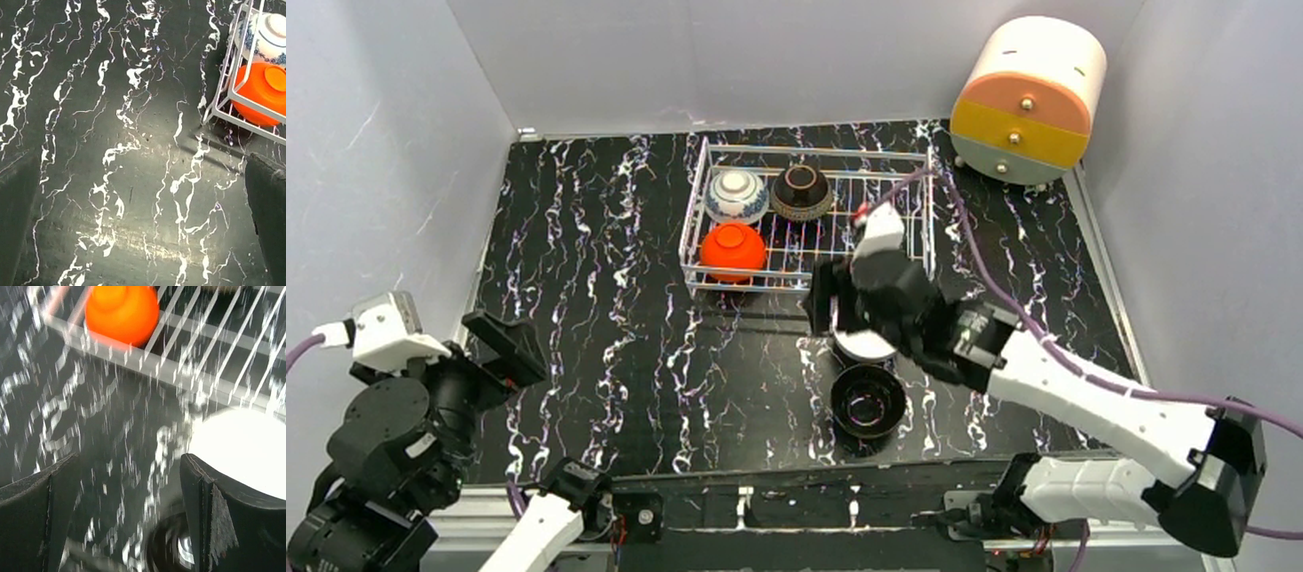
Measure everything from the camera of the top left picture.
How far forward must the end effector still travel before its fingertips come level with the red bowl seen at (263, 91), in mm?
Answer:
about 281 mm
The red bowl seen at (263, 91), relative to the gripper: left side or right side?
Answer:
right
